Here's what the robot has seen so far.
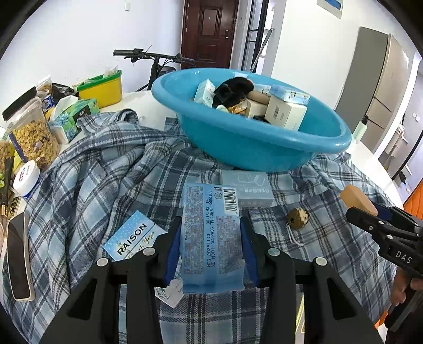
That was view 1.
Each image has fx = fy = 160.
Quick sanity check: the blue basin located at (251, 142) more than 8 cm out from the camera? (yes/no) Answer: yes
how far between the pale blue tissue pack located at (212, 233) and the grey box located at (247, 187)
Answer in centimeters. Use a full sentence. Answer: A straight line from the pale blue tissue pack located at (212, 233) to the grey box located at (247, 187) would be 10.1 cm long.
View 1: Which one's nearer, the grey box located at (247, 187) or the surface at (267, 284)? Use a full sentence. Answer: In the depth comparison of the grey box located at (247, 187) and the surface at (267, 284), the closer one is the surface at (267, 284).
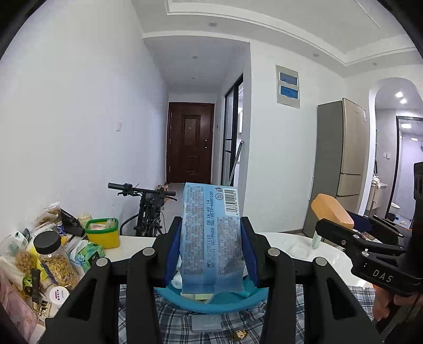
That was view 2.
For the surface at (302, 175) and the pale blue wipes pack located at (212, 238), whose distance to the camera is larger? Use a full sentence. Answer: Of the surface at (302, 175) and the pale blue wipes pack located at (212, 238), the one farther from the camera is the surface at (302, 175).
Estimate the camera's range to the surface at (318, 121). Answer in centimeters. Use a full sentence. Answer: The depth of the surface at (318, 121) is 163.7 cm.
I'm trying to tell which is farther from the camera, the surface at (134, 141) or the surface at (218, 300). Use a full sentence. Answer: Of the two, the surface at (134, 141) and the surface at (218, 300), the farther is the surface at (134, 141).
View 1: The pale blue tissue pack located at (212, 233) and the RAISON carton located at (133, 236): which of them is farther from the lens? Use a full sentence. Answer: Of the pale blue tissue pack located at (212, 233) and the RAISON carton located at (133, 236), the camera is farther from the RAISON carton.
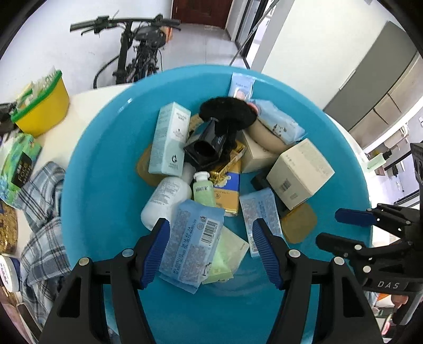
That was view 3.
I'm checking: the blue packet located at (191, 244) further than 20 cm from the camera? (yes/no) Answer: no
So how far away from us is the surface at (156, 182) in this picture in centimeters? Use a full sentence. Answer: The camera sees the surface at (156, 182) at a depth of 18.6 cm.
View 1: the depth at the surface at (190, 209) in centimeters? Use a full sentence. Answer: The estimated depth of the surface at (190, 209) from the camera is 11.1 cm.
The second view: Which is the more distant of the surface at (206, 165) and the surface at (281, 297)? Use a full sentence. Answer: In terms of distance to the camera, between the surface at (206, 165) and the surface at (281, 297) the larger belongs to the surface at (206, 165).
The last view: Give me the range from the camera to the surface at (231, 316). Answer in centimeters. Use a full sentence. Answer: Relative to the camera, the surface at (231, 316) sits at a depth of 11.6 cm.
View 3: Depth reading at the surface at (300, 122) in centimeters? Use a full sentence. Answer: From the lens, the surface at (300, 122) is about 21.3 cm away.
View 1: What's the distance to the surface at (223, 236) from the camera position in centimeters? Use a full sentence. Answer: The surface at (223, 236) appears at a camera distance of 10.3 cm.
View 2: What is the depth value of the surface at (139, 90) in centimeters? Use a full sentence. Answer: From where the picture was taken, the surface at (139, 90) is about 159.3 cm away.
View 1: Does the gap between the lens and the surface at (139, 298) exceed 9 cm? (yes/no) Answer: no
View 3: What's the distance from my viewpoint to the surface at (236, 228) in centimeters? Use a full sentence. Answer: The distance from the camera to the surface at (236, 228) is 19.5 cm.
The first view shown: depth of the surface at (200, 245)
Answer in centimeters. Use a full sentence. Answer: In camera coordinates, the surface at (200, 245) has a depth of 9.9 cm.
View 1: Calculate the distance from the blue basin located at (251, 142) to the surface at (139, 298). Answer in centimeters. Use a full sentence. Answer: Going straight from the blue basin located at (251, 142) to the surface at (139, 298) covers 16.4 cm.
